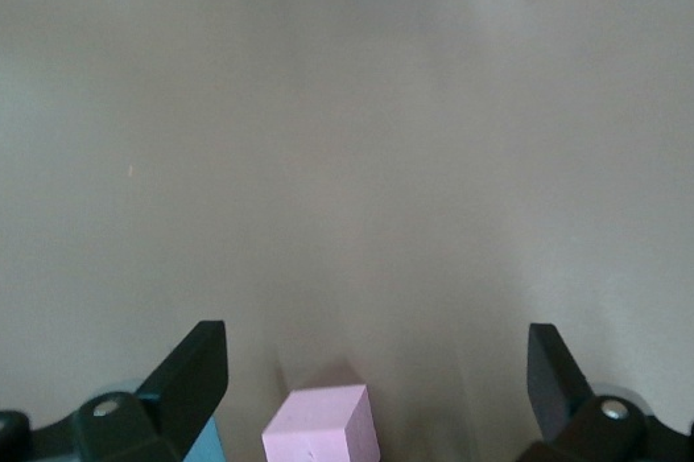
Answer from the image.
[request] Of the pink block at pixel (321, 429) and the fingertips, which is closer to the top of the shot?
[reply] the fingertips
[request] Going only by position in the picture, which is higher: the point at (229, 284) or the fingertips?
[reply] the point at (229, 284)
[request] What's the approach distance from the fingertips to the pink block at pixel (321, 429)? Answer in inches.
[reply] 6.6
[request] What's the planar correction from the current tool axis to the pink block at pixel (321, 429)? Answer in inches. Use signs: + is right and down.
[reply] (-1.9, +5.3)
